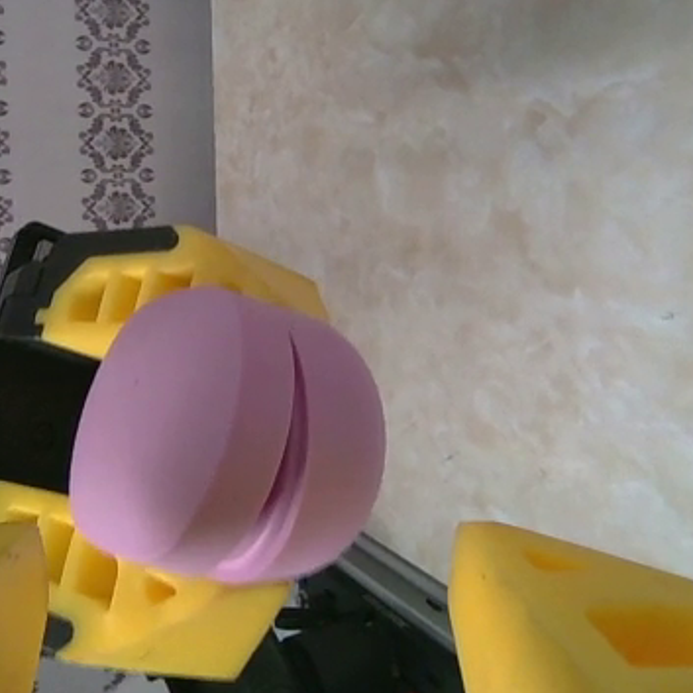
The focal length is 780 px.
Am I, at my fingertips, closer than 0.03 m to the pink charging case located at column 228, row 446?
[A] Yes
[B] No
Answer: [A]
